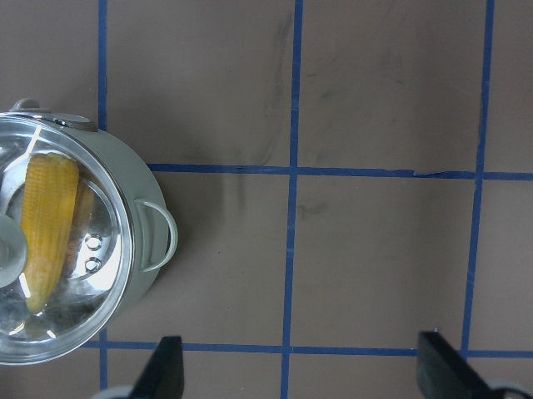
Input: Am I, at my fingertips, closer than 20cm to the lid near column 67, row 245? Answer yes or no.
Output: No
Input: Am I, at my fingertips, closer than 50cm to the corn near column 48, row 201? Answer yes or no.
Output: Yes
